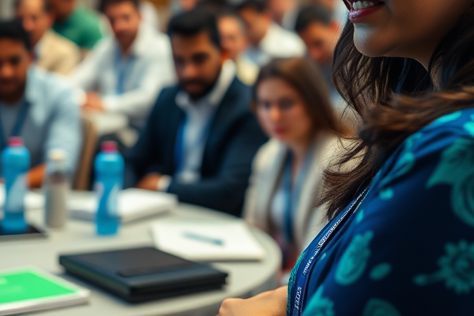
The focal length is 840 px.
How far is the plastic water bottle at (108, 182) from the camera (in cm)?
250.6
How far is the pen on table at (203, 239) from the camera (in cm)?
236.9
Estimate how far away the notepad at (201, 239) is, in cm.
234.6
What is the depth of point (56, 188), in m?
2.54
